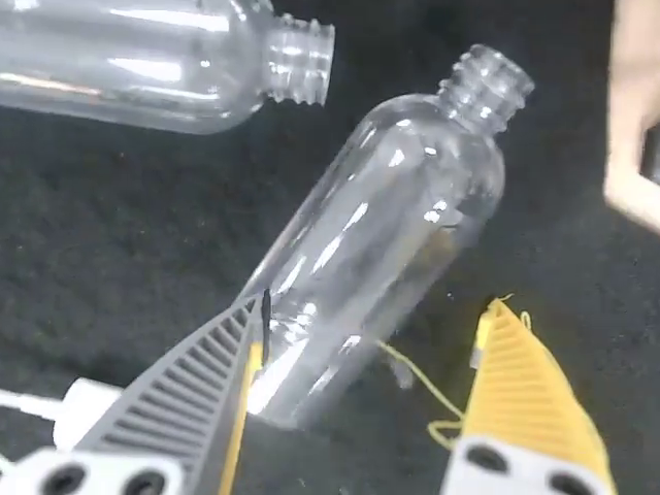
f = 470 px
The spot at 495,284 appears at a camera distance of 16.0 cm.
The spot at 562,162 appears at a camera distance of 14.5 cm.
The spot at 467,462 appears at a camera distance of 7.5 cm.
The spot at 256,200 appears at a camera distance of 16.2 cm.
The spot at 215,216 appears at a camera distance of 16.6 cm.
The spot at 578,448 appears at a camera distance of 8.0 cm.
